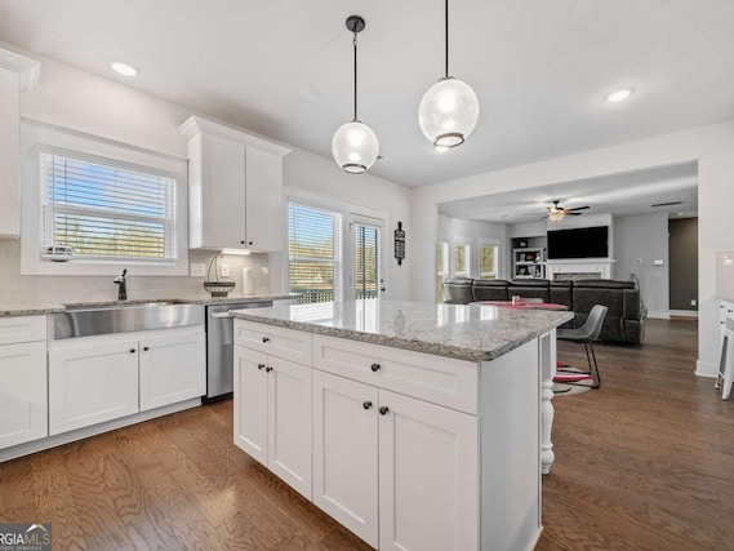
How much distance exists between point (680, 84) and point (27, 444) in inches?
208

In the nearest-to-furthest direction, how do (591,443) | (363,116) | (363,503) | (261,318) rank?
(363,503) → (261,318) → (591,443) → (363,116)

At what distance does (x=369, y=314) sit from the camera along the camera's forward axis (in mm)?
1799

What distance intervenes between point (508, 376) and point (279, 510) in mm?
1256

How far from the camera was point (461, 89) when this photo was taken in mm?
1606

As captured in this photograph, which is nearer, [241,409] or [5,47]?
[241,409]

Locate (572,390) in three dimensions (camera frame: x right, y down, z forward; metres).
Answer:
(1.88, 1.05, 3.09)

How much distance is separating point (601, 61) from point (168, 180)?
11.9ft

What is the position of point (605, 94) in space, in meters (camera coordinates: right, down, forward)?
(2.08, -1.57, 2.93)

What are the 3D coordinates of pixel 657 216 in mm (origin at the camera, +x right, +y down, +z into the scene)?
(6984, -1422, 8042)

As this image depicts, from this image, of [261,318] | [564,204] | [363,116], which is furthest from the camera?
[564,204]

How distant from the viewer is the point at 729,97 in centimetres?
290

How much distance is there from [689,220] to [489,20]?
31.3 feet

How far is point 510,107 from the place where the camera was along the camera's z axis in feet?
10.5

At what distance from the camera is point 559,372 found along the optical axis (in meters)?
3.62

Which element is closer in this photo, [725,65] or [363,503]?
[363,503]

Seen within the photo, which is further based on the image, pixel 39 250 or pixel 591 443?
pixel 39 250

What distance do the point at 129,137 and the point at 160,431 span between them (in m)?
2.33

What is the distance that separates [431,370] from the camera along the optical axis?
42.1 inches

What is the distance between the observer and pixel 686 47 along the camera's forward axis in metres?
2.28

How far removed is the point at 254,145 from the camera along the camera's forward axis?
3.41 m

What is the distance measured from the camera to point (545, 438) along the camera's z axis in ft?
5.98

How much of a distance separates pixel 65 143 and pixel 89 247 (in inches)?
30.1
